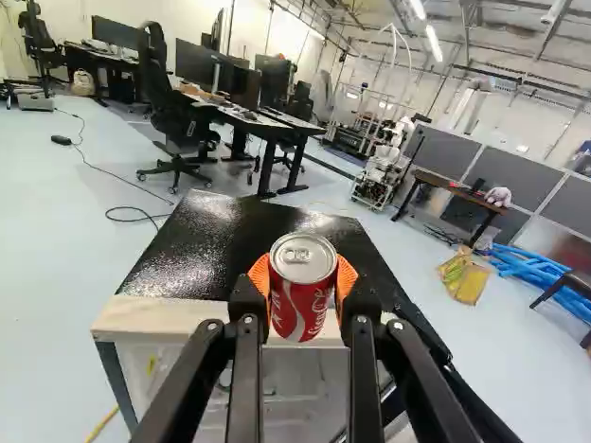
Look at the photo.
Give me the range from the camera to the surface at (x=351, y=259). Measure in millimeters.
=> 482mm
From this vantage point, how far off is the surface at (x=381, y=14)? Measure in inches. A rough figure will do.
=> 237in
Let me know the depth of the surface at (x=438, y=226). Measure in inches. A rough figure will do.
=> 121in
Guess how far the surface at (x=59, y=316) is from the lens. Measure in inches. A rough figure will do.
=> 38in
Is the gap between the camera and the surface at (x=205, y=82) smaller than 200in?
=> yes
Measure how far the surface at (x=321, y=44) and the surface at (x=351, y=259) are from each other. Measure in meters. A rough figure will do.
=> 8.34m
